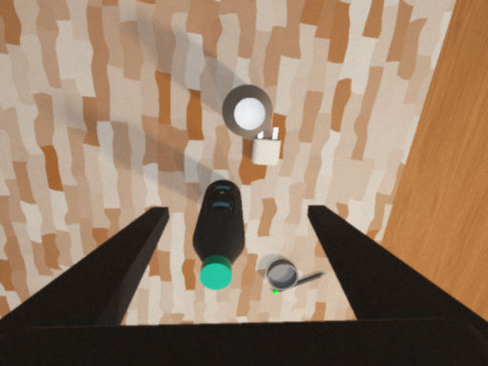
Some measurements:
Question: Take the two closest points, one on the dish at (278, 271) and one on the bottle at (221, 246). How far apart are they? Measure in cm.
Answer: about 12.5 centimetres

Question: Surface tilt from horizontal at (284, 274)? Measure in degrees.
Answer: about 0 degrees

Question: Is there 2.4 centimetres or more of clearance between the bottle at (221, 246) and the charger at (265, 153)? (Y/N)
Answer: Y

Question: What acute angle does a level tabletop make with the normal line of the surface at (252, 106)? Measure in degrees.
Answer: about 90 degrees

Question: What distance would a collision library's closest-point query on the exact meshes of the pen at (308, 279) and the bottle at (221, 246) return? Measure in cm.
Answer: about 18.3 centimetres

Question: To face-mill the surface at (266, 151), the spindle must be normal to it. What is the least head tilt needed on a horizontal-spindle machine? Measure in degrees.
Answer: about 90 degrees

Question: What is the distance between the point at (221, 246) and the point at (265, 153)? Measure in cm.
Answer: about 17.1 centimetres

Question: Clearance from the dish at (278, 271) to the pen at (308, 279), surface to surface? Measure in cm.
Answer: about 0.6 centimetres

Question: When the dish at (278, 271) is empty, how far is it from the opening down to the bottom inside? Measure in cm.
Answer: about 1.5 centimetres

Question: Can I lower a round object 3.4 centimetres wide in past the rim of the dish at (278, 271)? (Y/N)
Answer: Y

